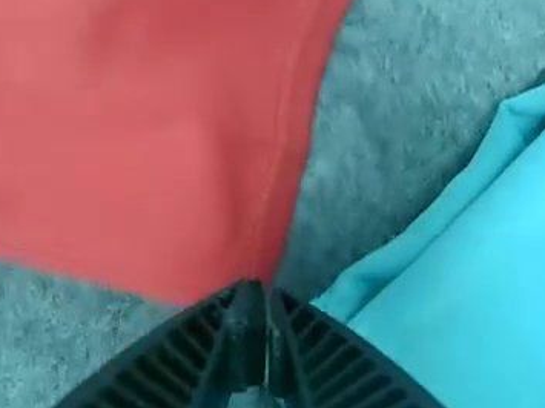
The red shirt located at [66, 65] is at a depth of 7 inches.
The distance from the camera to pixel [484, 5] comes out to 10 inches.
Between pixel [152, 356] and pixel [438, 66], the one that comes first in depth is pixel [152, 356].
Of pixel [441, 97] and pixel [260, 129], the one nearer the lens is pixel [260, 129].
Along the camera's viewing axis, pixel [519, 117] is 9 inches out.
The distance from the camera to pixel [109, 273] is 7 inches.
Between pixel [484, 5] and the red shirt located at [66, 65], the distance is 6 inches.
